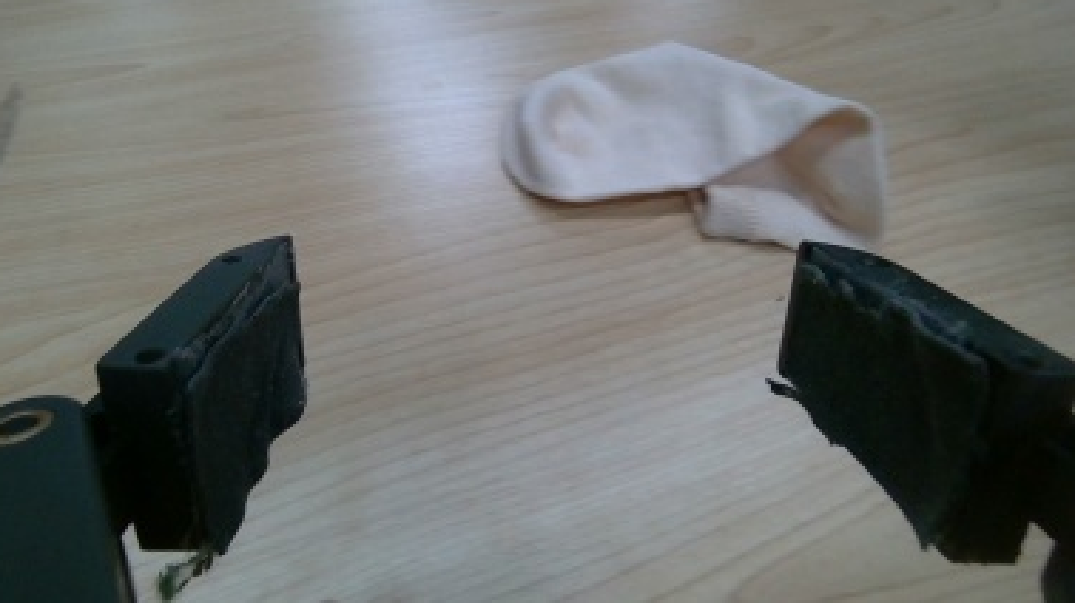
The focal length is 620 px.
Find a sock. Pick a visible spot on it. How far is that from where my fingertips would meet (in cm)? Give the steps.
Where the fingertips would meet: pixel (533, 305), depth ≈ 11.4 cm
Sock: pixel (666, 118), depth ≈ 24.4 cm
Ahead = object depth - fingertip depth = 24.4 - 11.4 = 13.0 cm
Right of the fingertips ≈ 6.4 cm
Down from the fingertips ≈ -6.6 cm
Total distance = √(ahead² + right² + down²) = √(13.0² + 6.4² + (-6.6)²) = 15.9 cm
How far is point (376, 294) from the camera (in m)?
0.197
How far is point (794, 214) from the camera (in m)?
0.215
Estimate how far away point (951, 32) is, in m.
0.327
